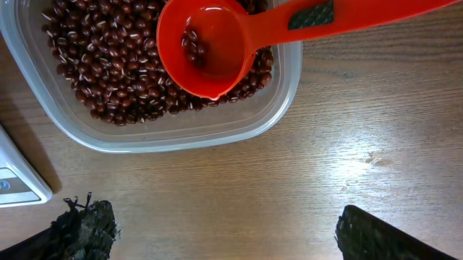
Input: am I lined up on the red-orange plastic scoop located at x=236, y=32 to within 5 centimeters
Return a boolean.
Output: False
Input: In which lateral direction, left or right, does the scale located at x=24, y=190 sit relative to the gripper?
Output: Looks like left.
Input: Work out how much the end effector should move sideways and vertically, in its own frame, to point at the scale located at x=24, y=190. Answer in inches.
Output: Move the gripper 9.4 inches to the left and 4.2 inches down.
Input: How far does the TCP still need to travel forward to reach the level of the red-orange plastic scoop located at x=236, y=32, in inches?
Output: I'd say 3.2 inches.
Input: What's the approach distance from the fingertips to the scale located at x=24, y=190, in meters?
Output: Roughly 0.144 meters ahead of the tips.
